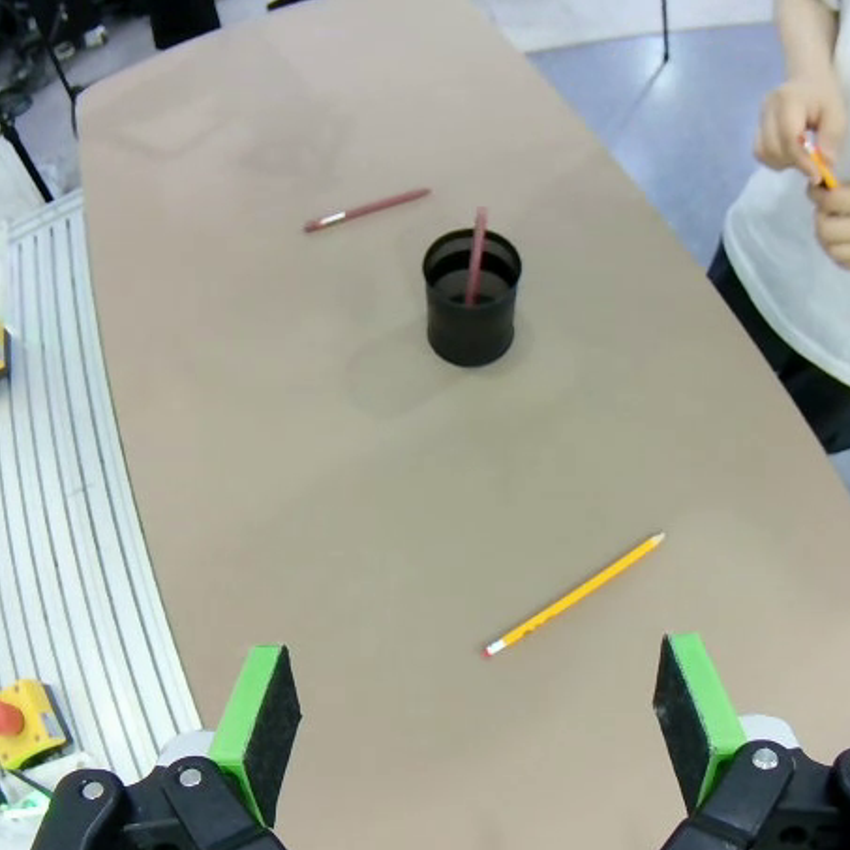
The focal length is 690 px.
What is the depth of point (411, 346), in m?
0.63
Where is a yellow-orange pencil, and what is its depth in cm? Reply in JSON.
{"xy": [650, 545], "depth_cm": 55.4}
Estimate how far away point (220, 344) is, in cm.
63.5
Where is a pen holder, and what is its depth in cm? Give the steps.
Position in the image: (468, 334)
Edges: (426, 298), (515, 298)
Size in pixels = 515 - 426 = 89 px
Real size ≈ 7.3 cm
Depth = focal length · real size / size in pixels = 690 · 7.3 / 89 = 56.6 cm
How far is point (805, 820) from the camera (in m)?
0.09
